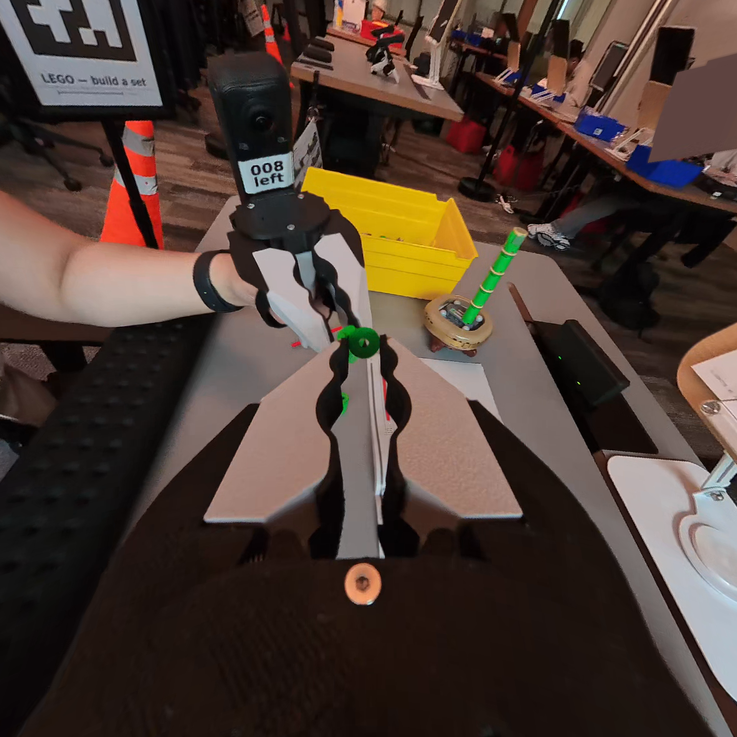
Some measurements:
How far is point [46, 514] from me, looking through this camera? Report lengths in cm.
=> 23.2 centimetres, roughly.
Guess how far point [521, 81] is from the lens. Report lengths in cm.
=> Close to 240.5 centimetres.
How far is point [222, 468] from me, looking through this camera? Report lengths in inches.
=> Looks like 2.9 inches.
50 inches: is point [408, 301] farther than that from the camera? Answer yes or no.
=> No
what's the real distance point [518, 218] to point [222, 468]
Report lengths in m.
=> They're about 3.428 metres apart.
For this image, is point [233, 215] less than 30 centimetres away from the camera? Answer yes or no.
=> Yes
